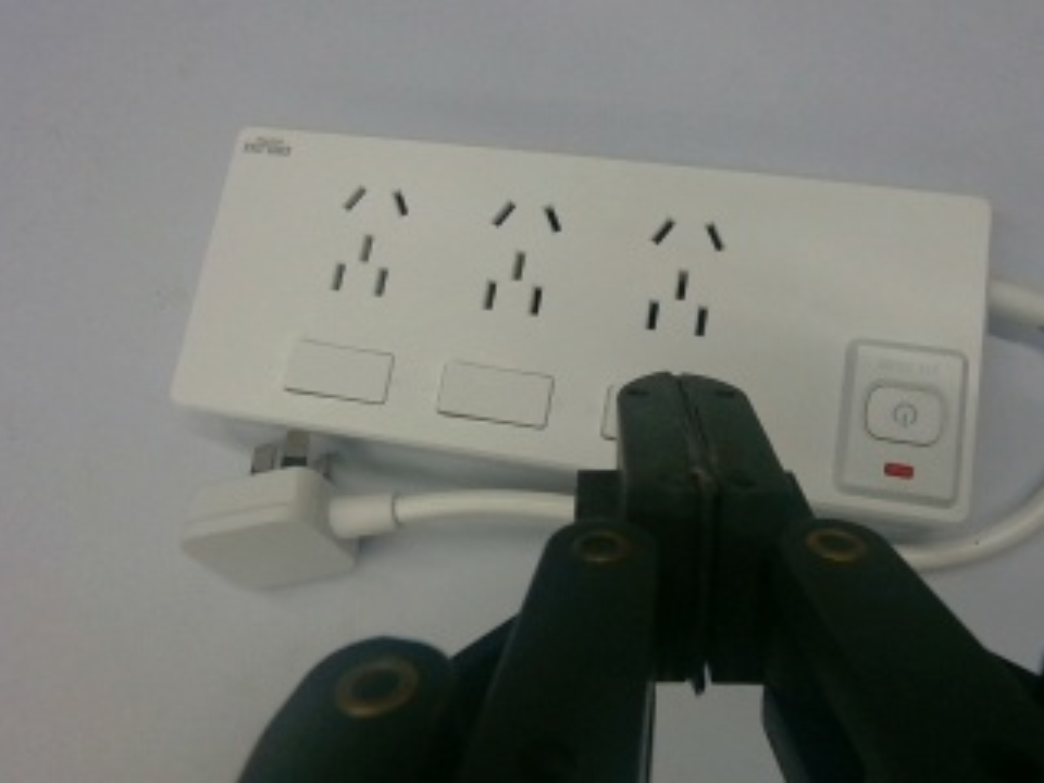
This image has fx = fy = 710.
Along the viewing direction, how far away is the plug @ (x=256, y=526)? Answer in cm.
The camera is 17.4 centimetres from the plug @ (x=256, y=526).
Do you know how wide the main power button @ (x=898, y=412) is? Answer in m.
It's about 0.018 metres across.
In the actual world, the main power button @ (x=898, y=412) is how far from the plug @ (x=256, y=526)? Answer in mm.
Just about 160 millimetres.
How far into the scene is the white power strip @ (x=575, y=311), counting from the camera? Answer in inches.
About 7.4 inches from the camera.
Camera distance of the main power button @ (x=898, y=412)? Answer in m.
0.171 metres from the camera.
